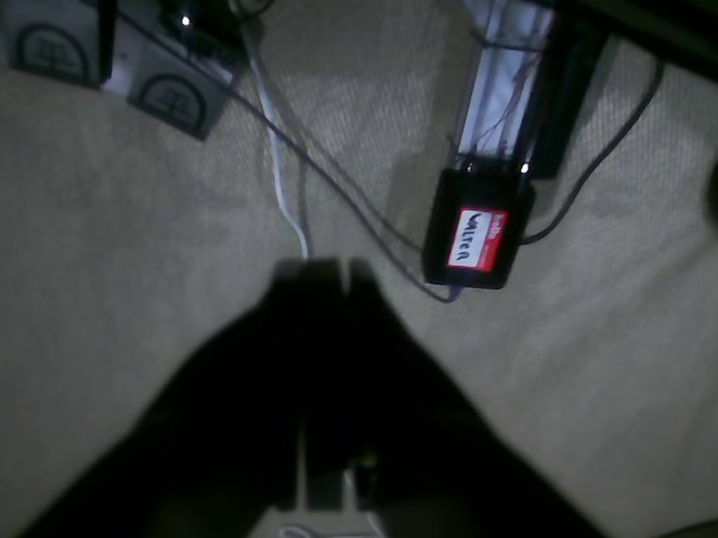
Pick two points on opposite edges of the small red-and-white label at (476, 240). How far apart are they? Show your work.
Physical size ≈ 6.5 cm
Edges: (470, 267), (484, 210)
Apparent size = √((484 − 470)² + (267 − 210)²) = 59 px
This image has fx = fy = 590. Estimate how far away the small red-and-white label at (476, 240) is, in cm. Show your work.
Depth = focal length × physical size ÷ apparent size = 590 × 6.5 ÷ 59 = 65.0 cm
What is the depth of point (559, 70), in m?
0.551
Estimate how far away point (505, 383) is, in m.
0.862
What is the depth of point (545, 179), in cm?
61.7
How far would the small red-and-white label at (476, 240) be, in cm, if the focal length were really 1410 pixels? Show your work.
Depth = focal length × physical size ÷ apparent size = 1410 × 6.5 ÷ 59 = 155.3 cm
